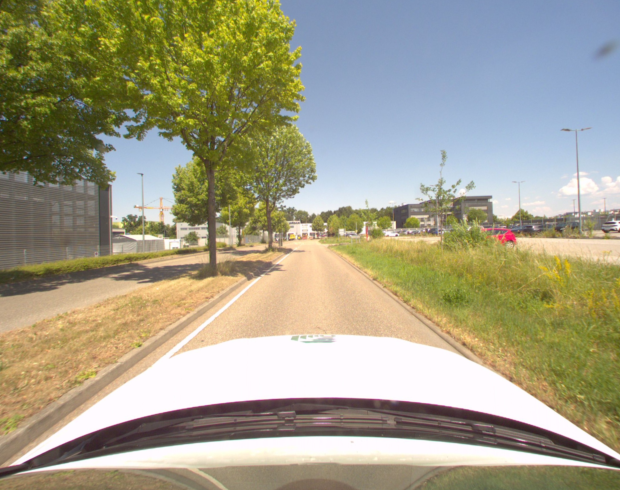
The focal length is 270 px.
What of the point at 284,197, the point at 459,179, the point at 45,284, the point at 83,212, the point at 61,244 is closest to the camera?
the point at 45,284

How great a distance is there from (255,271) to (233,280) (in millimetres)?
2278

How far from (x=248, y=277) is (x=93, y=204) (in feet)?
85.4

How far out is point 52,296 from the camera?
7.07 metres

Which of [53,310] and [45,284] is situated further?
[45,284]

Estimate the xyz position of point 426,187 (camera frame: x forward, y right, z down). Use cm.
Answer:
(1239, 529, -260)

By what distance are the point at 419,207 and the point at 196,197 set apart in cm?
1789

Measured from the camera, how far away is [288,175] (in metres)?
19.7

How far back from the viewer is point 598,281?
16.3ft

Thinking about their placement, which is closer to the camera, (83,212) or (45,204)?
(45,204)

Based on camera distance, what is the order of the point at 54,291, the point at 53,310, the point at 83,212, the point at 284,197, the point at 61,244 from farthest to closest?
the point at 83,212 → the point at 61,244 → the point at 284,197 → the point at 54,291 → the point at 53,310

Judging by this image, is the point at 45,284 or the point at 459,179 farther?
the point at 459,179

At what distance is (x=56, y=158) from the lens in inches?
373

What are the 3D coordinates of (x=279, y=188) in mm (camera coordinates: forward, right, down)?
(19480, -2185, -3975)

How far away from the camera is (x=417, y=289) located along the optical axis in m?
6.21

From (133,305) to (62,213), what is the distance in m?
25.0

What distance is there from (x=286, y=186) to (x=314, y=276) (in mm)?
15062

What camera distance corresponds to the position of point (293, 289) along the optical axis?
7.52m

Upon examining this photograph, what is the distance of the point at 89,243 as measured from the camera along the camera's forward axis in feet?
85.4

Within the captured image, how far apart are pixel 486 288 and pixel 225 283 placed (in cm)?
654

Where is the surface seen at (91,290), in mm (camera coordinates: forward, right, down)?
(7824, -6194, 1249)

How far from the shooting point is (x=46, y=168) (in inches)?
372

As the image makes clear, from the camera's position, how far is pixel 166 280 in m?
8.32
